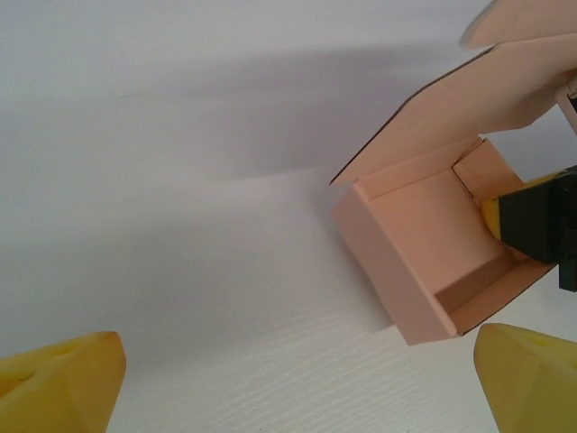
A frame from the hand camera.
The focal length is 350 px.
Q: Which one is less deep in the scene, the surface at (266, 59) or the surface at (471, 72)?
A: surface at (471, 72)
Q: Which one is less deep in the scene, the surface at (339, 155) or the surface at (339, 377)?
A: surface at (339, 377)
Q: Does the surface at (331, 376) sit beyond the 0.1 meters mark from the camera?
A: Yes
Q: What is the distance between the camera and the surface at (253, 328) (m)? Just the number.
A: 0.234
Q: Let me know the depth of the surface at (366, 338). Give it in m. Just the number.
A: 0.248
